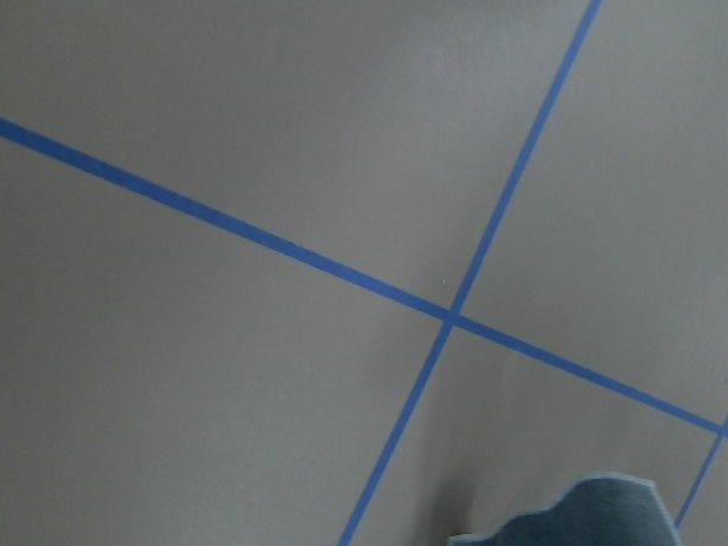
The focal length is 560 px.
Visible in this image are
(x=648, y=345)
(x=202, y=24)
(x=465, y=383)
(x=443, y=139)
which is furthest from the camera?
(x=648, y=345)

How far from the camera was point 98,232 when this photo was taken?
345mm

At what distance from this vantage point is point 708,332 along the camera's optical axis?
568 mm

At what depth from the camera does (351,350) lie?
0.424 meters

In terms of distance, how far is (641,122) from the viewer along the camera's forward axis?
480 millimetres

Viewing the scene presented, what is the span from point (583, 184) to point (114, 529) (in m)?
0.448

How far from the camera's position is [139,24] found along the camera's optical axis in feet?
1.082

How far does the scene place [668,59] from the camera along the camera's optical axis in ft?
1.565

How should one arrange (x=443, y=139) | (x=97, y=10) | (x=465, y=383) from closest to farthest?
(x=97, y=10), (x=443, y=139), (x=465, y=383)

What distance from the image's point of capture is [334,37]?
14.64 inches

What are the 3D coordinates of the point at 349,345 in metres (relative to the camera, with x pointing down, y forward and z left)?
(0.055, 0.422, 0.011)

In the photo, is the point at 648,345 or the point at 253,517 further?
the point at 648,345

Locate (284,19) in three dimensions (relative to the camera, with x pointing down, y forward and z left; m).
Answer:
(-0.162, 0.359, 0.051)

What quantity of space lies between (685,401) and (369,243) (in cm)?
40.3

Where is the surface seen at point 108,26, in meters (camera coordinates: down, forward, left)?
(-0.142, 0.325, 0.148)

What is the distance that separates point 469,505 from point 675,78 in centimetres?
42.0

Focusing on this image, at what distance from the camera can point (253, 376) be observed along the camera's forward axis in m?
0.399

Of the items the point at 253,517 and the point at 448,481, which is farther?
the point at 448,481

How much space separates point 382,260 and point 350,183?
0.063m

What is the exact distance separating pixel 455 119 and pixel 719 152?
0.943 feet

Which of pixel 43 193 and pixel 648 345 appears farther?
pixel 648 345

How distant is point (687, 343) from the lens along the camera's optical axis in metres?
0.559

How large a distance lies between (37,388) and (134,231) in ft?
0.379
